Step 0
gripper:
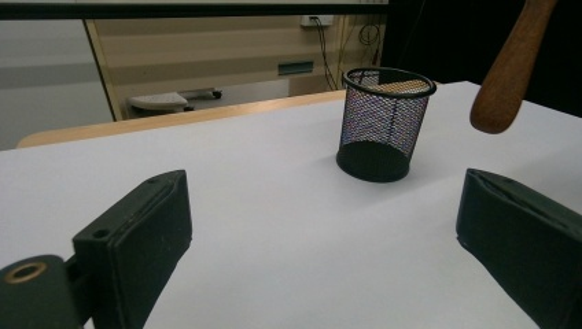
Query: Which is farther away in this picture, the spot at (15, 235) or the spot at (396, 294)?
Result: spot at (15, 235)
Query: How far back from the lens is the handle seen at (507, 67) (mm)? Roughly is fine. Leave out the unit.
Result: 209
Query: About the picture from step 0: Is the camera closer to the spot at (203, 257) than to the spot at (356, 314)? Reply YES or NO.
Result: NO
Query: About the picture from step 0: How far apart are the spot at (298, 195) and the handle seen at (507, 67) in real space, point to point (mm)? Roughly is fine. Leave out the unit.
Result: 194
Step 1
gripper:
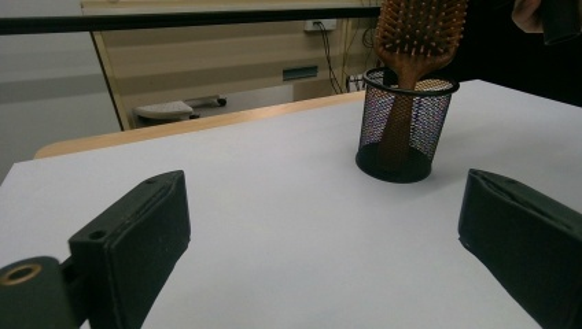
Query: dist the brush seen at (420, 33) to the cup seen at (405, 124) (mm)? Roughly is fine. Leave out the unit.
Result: 94
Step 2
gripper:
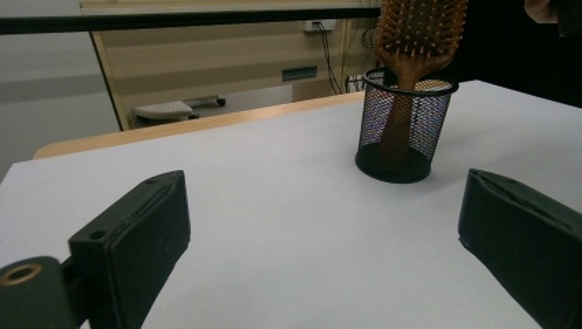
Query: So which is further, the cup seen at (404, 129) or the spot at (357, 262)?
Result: cup seen at (404, 129)
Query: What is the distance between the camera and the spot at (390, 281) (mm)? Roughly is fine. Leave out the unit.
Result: 205
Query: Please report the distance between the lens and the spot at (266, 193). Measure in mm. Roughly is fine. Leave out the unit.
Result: 293
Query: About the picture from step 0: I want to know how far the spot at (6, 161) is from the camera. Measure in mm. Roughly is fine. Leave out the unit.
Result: 323
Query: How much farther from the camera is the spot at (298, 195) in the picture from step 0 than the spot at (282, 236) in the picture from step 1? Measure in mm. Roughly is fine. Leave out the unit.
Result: 48
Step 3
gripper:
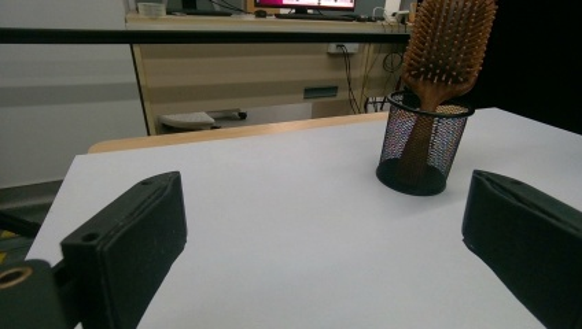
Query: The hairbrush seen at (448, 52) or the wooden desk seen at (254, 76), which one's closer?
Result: hairbrush
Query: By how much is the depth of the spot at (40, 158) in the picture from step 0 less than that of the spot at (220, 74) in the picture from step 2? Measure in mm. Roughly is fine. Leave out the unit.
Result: 1089
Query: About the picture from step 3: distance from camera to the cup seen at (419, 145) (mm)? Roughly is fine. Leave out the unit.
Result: 315
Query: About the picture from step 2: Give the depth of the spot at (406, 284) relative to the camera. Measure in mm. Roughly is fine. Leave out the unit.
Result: 203
